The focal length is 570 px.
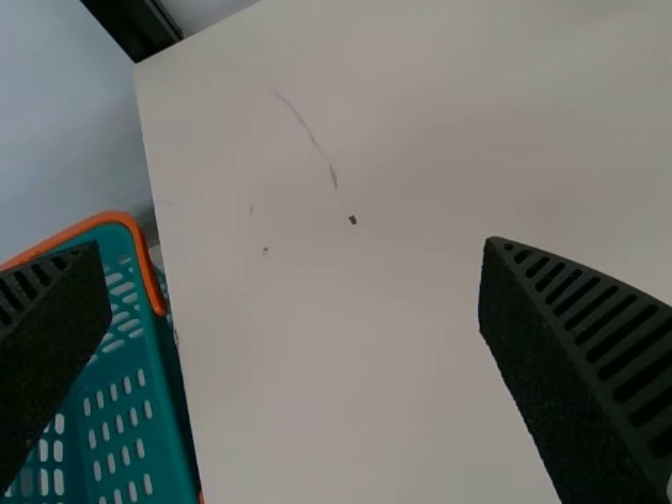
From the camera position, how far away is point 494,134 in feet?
1.119

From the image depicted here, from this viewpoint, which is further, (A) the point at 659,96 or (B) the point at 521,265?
(A) the point at 659,96

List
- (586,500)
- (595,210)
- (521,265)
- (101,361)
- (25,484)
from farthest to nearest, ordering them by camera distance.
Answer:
(101,361)
(25,484)
(595,210)
(521,265)
(586,500)

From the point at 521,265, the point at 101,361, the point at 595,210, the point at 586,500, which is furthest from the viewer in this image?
the point at 101,361

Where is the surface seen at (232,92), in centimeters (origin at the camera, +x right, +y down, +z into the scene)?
(-7.7, -11.8, 42.0)

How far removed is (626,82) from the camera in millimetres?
329

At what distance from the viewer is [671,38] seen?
1.088 feet

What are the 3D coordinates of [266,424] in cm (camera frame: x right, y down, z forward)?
(-3.8, 9.5, 31.2)

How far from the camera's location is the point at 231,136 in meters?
0.403

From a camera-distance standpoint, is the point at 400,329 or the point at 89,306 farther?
the point at 400,329

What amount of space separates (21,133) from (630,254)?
0.532 metres

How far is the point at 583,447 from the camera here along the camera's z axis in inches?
3.26

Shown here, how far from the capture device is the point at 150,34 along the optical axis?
452 millimetres

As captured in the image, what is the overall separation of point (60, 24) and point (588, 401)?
0.510 m

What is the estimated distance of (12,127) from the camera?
533mm

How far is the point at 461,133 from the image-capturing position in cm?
34.8

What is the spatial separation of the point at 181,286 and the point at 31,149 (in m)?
0.312

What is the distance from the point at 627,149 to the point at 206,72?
300mm

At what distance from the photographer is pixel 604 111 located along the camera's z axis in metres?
0.326

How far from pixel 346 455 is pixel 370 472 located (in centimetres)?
1.6

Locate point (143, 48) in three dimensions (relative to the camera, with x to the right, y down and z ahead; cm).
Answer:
(-15.7, -16.6, 45.9)

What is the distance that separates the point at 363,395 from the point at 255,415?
0.205 ft

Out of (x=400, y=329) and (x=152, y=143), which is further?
(x=152, y=143)
